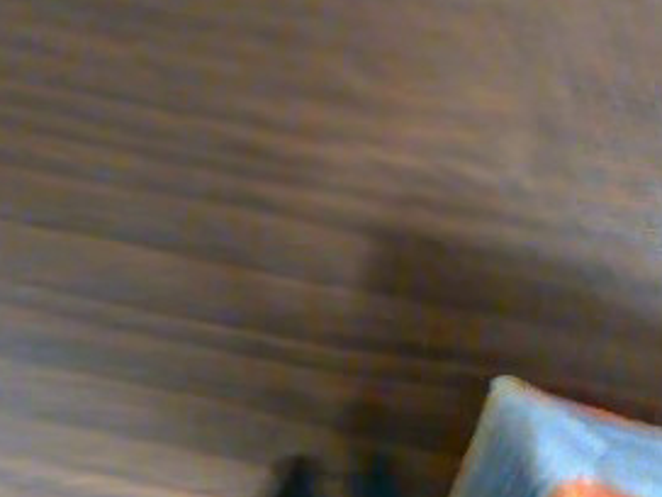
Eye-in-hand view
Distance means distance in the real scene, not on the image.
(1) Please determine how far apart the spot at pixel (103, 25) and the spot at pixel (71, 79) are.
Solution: 0.8 centimeters
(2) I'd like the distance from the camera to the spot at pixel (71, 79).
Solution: 10.2 centimeters
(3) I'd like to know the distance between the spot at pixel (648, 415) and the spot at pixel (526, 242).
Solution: 2.9 centimeters
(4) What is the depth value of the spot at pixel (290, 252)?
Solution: 10.5 centimeters
